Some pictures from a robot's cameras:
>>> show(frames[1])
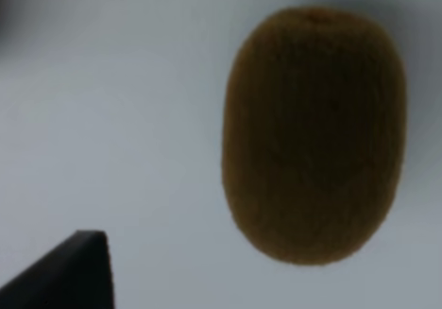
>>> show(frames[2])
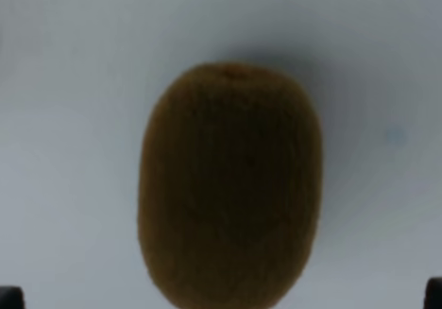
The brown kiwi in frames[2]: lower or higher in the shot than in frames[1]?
lower

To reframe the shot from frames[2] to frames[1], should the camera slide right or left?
left

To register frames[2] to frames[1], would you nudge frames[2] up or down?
up

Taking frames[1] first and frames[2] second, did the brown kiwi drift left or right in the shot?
left

